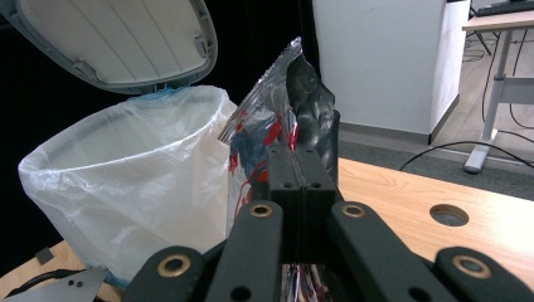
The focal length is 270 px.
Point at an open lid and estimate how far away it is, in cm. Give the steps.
Location: (120, 38)
Edges: (37, 47), (215, 47)
Size in pixels = 215 - 37 = 178 px
Actual size ≈ 19.2 cm
Depth = focal length * actual size / size in pixels = 270 * 19.2 / 178 = 29.1 cm
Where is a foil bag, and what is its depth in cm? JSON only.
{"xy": [284, 118], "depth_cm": 14.2}
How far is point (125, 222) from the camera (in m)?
0.223
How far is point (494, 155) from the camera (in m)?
1.481
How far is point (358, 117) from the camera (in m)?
1.919
